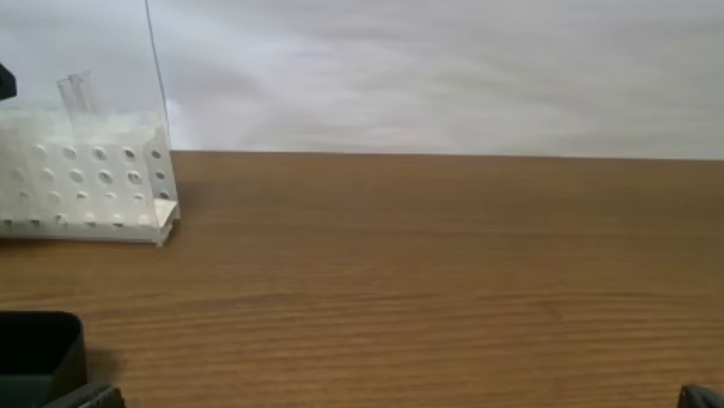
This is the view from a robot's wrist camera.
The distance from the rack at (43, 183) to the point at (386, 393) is 32 cm.
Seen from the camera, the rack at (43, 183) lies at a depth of 45 cm.
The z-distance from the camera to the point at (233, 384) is 33 cm.
